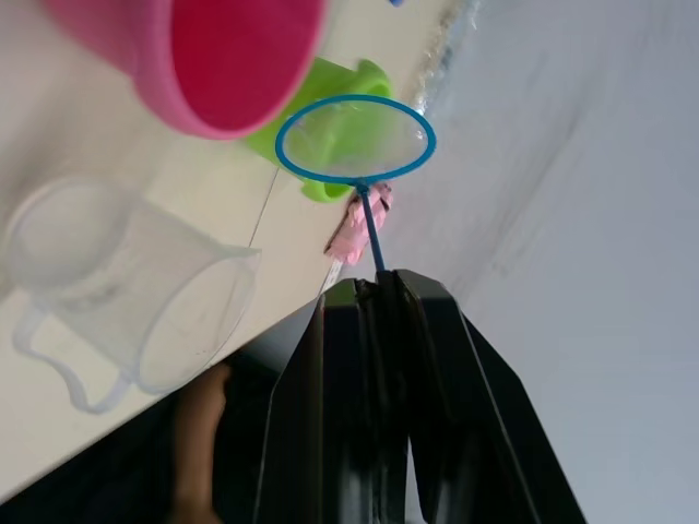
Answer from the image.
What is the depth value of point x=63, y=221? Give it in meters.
I'd say 0.230 m.
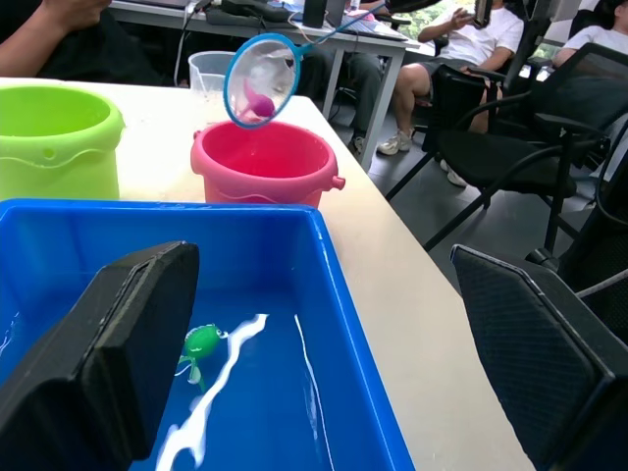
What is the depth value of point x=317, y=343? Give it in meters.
I'd say 0.216 m.
